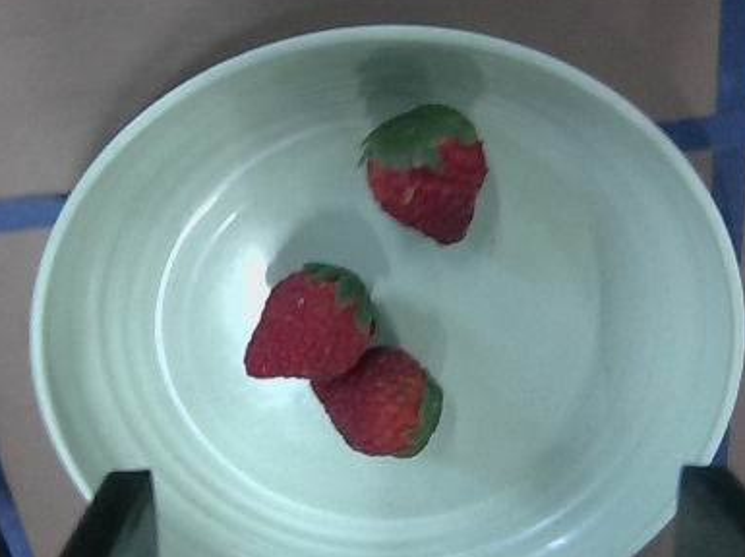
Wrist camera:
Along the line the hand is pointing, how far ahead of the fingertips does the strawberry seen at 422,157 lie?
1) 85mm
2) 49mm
1
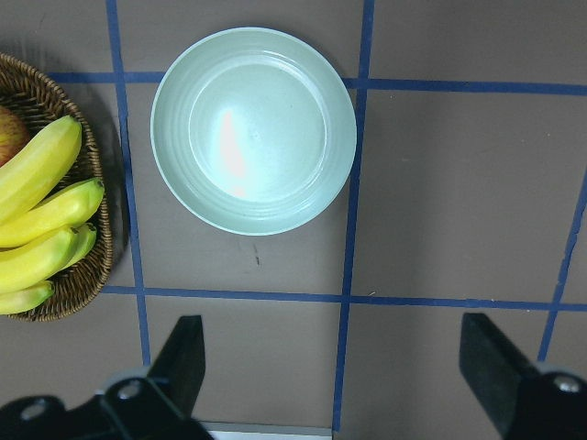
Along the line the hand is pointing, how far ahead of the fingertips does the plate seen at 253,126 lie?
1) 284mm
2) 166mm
1
